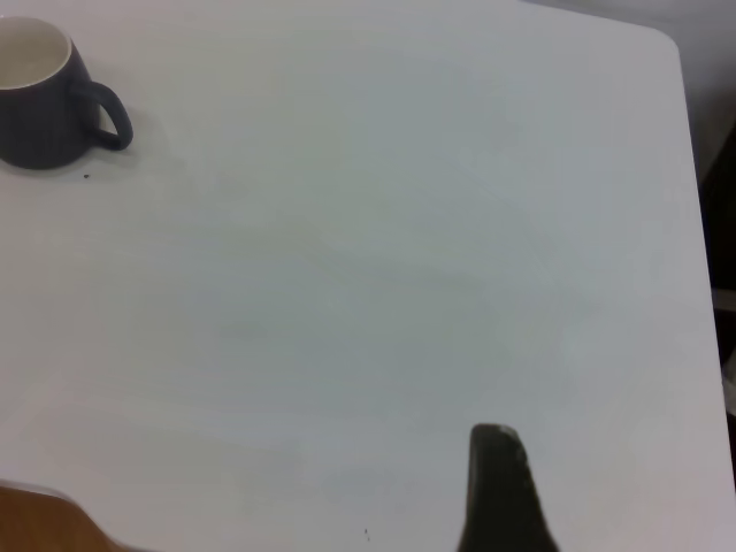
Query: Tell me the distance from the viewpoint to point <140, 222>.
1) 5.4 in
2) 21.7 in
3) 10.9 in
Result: 2) 21.7 in
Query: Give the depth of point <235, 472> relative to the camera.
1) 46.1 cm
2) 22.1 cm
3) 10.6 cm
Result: 1) 46.1 cm
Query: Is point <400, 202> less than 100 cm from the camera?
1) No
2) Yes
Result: 2) Yes
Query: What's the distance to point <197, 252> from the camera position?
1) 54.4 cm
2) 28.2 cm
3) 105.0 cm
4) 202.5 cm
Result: 1) 54.4 cm
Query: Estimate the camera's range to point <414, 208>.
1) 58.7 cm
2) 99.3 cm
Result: 1) 58.7 cm
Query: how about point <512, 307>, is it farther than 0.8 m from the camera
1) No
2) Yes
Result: 1) No
